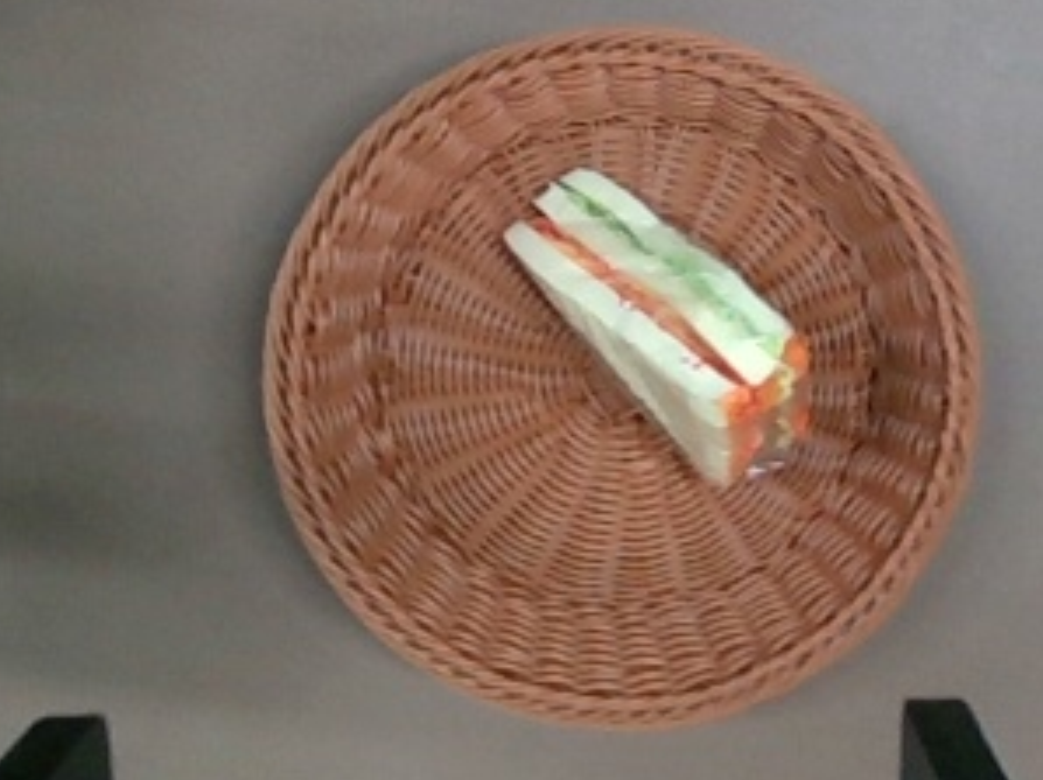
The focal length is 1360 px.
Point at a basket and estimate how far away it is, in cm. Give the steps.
Location: (432, 470)
Endpoints: (264, 379), (974, 379)
Size in pixels = 974 - 264 = 710 px
Real size ≈ 29.1 cm
Depth = focal length · real size / size in pixels = 1360 · 29.1 / 710 = 55.7 cm
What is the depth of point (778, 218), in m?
0.591
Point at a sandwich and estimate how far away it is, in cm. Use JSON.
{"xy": [666, 327], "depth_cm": 50.6}
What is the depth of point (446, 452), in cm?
59.8
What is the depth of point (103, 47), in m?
0.581
